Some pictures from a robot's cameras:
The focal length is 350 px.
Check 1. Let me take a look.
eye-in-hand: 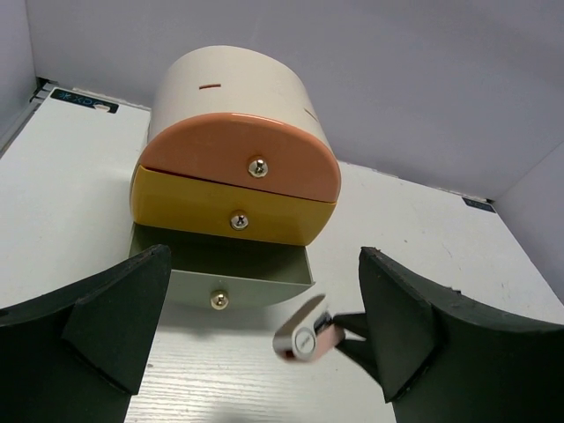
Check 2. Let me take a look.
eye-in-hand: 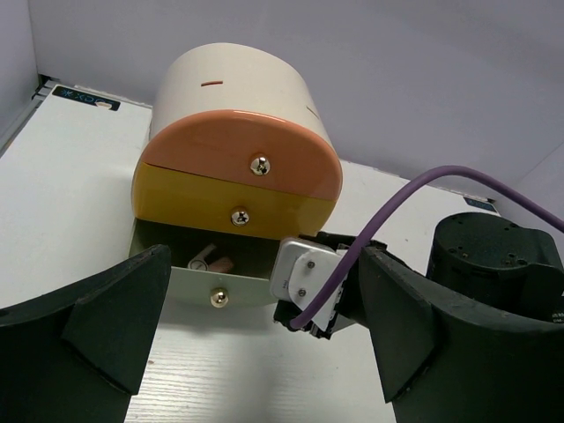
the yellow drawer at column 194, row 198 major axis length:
22 cm
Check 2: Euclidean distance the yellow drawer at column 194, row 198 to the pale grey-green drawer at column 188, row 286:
10 cm
